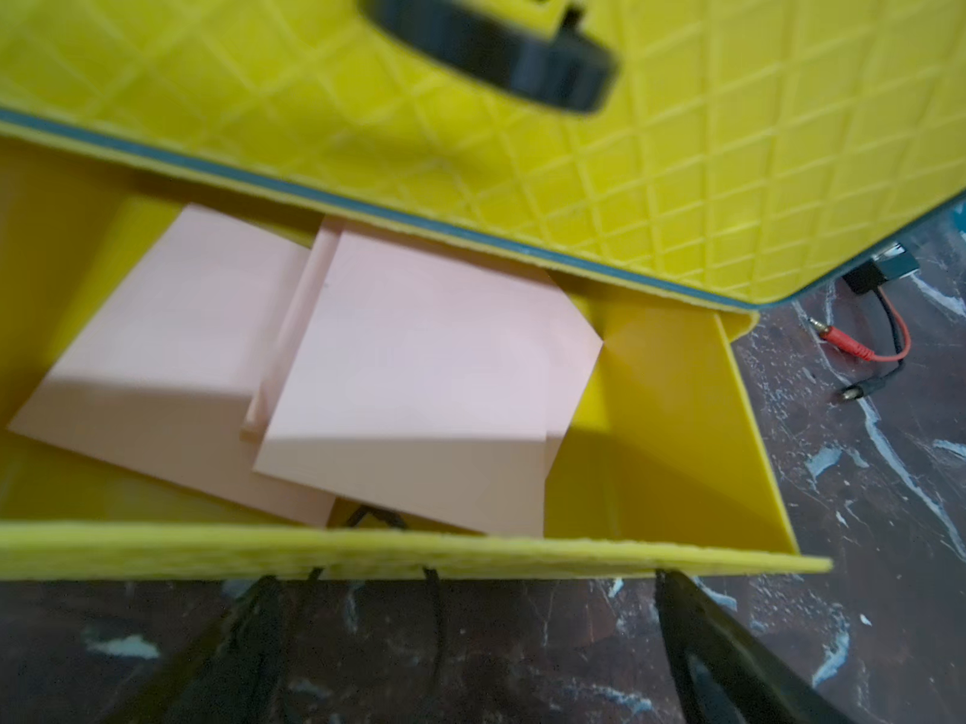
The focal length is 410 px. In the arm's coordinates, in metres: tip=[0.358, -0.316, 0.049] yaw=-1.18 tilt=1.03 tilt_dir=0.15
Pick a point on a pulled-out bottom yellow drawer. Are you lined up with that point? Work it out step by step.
Pulled-out bottom yellow drawer: pixel (22, 227)
Where the gripper would land if it went straight down: (431, 593)
Offset right in the picture ≈ -0.112 m
Offset up in the picture ≈ 0.070 m
Picture right, in the arm's axes = (cos(yaw), sin(yaw)) = (cos(-1.18), sin(-1.18)) = (0.381, -0.925)
Picture up, in the arm's axes = (-sin(yaw), cos(yaw)) = (0.925, 0.381)
Move = offset right · picture right + offset up · picture up = -0.112 · (0.381, -0.925) + 0.070 · (0.925, 0.381) = (0.022, 0.130) m
Target = tip + move = (0.358, -0.316) + (0.022, 0.130) = (0.380, -0.186) m
Length of the move = √(0.022² + 0.130²) = 0.132 m
Lined up (within 0.02 m)? 0.132 ≥ 0.02, so no
